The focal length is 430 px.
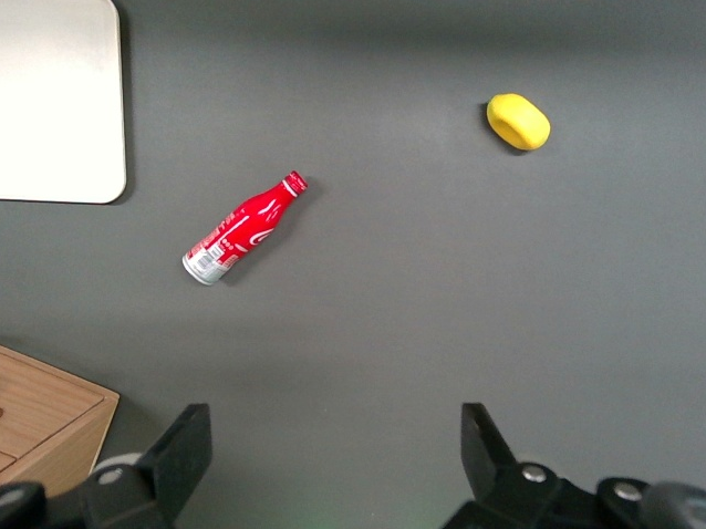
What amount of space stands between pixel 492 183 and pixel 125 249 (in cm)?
50.7

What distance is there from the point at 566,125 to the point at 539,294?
0.747 ft

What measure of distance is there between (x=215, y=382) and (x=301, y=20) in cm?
50.4

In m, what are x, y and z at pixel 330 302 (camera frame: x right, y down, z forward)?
(-0.031, 0.053, 0.593)

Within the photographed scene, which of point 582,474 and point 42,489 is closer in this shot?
point 42,489

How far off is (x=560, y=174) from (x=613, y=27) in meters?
0.191

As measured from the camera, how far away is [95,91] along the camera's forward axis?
556mm

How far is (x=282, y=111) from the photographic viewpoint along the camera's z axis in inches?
21.94

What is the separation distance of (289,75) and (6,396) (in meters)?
0.555

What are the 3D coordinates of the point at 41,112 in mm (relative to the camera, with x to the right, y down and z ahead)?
(-410, -201, 562)

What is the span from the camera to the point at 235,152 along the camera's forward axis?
0.566 meters

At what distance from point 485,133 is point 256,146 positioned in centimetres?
30.2

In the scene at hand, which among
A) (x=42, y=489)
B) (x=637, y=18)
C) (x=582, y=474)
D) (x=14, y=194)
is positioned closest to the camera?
(x=42, y=489)

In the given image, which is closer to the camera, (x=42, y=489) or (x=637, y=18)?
(x=42, y=489)

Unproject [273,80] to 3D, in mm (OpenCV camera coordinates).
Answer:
(-102, -239, 552)

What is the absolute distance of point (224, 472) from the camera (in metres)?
0.633

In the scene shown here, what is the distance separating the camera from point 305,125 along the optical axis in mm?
559

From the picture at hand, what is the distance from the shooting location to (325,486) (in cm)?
63.4

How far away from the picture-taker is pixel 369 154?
563 mm

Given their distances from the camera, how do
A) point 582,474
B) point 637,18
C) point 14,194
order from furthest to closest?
point 582,474 > point 14,194 > point 637,18

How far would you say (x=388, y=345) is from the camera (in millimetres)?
600

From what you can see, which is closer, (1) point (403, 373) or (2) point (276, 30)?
(2) point (276, 30)

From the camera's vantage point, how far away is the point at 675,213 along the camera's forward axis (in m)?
0.564
